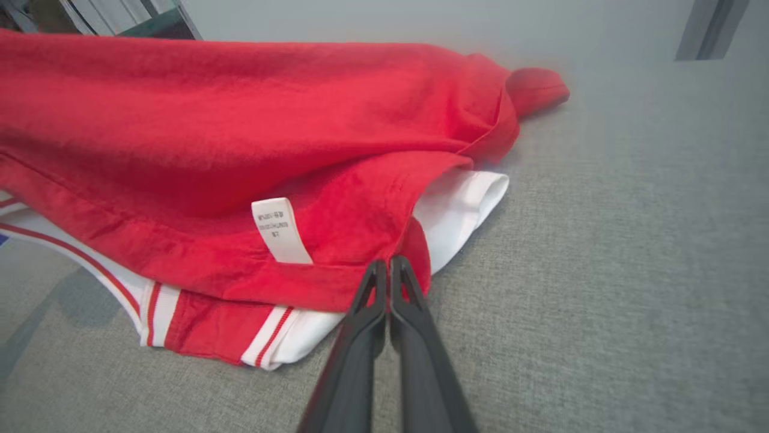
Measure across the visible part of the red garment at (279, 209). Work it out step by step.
True size: about 13.6 cm
Opposite edges: (276, 304), (285, 43)
Size in pixels = sqrt((285 - 276)^2 + (304 - 43)^2) = 261 px
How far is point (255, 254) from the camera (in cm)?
15.0
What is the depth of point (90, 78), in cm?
13.1
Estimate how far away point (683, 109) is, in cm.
17.7
